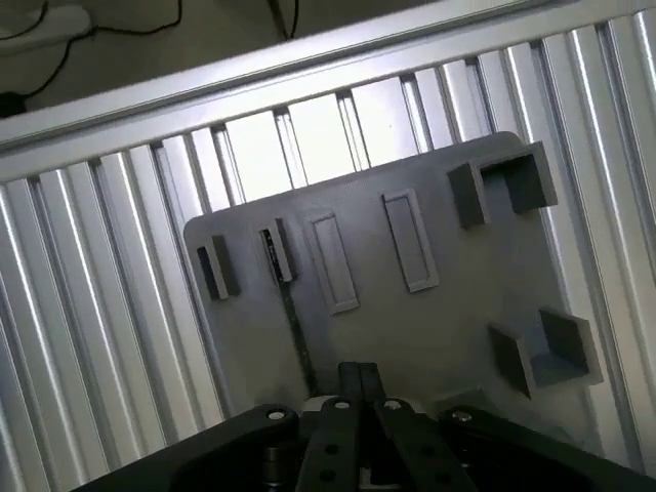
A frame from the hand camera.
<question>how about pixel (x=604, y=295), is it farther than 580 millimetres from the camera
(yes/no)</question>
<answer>no</answer>
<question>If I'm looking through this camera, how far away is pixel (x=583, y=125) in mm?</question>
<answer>From where the picture was taken, pixel (x=583, y=125) is about 242 millimetres away.</answer>
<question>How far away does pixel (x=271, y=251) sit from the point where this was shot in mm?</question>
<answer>The estimated depth of pixel (x=271, y=251) from the camera is 220 millimetres.</answer>
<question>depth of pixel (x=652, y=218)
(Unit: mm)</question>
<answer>Pixel (x=652, y=218) has a depth from the camera of 243 millimetres.</answer>
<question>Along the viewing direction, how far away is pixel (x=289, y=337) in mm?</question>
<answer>From the viewpoint of this photo, pixel (x=289, y=337) is 240 millimetres away.</answer>
